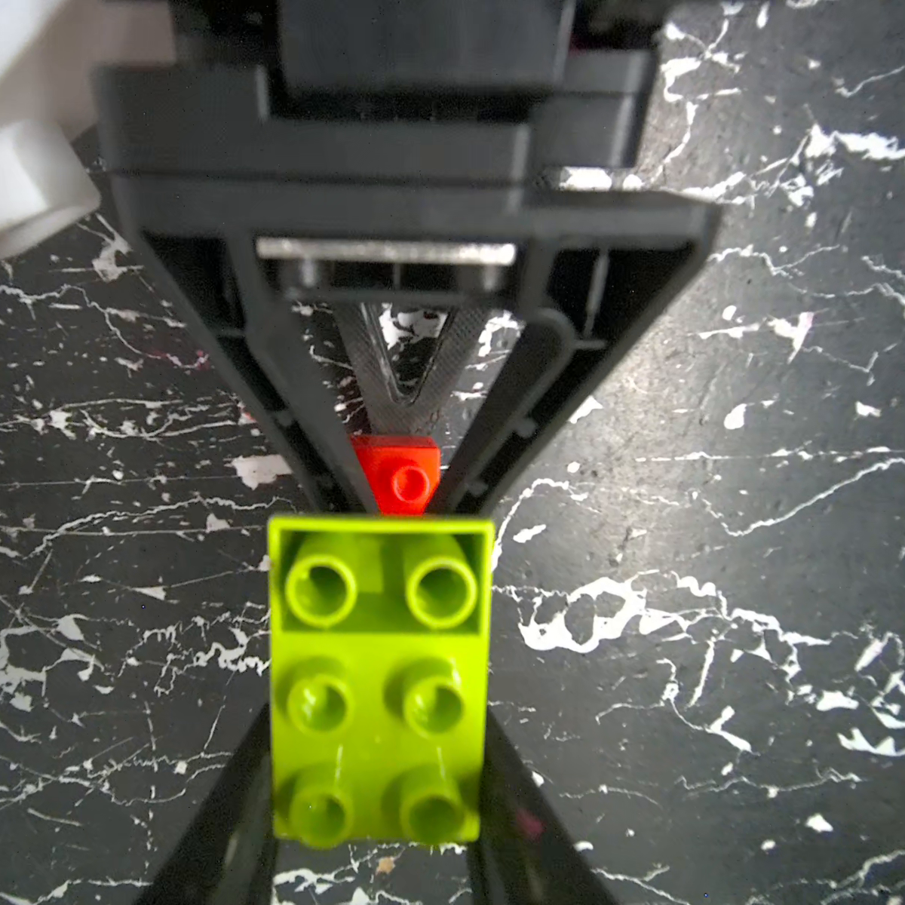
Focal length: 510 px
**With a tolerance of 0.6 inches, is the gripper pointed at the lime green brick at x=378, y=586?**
nope

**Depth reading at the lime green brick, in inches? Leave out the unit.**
3.3

